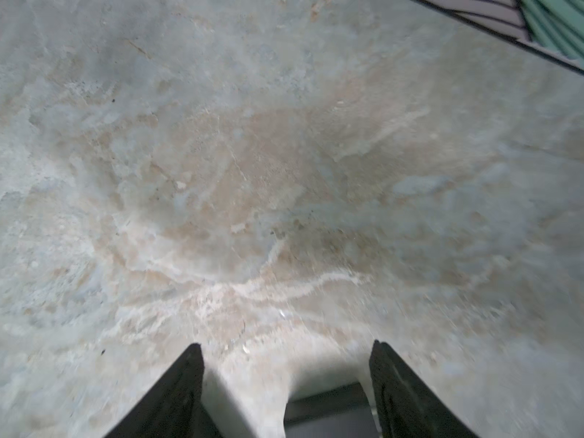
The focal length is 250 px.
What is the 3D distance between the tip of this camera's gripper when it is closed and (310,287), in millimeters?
77

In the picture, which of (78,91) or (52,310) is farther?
(78,91)

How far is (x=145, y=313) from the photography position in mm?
172

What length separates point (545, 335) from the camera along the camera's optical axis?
15.9 cm

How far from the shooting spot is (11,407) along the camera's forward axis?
0.550 feet

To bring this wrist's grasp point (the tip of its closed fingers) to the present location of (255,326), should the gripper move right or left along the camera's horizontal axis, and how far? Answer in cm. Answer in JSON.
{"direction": "left", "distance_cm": 2.2}

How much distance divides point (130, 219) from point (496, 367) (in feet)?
0.869

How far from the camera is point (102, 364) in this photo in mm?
169

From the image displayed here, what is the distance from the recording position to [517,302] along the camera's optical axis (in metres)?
0.163

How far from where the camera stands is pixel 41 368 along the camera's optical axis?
17.0 cm

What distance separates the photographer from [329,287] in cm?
16.9

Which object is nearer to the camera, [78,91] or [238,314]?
[238,314]

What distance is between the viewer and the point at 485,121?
0.594 ft

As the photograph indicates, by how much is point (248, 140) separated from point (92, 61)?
155 mm

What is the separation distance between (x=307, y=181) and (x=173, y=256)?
11.0 cm

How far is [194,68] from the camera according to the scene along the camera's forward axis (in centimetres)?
19.9

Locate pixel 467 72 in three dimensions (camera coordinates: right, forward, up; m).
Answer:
(0.132, 0.187, 0.103)

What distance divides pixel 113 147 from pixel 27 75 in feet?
0.349

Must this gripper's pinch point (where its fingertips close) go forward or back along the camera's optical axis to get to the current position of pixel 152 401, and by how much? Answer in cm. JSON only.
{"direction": "back", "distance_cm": 3.1}

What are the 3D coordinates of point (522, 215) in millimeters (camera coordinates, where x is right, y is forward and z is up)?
(156, 170, 2)

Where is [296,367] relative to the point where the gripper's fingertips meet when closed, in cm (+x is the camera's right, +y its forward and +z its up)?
(0.6, 6.8, -4.2)

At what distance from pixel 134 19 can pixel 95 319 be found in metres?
0.232

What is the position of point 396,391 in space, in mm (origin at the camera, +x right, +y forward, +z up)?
(30, 73, -47)

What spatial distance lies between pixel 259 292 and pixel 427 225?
0.123 meters

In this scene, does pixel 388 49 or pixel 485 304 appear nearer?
pixel 485 304
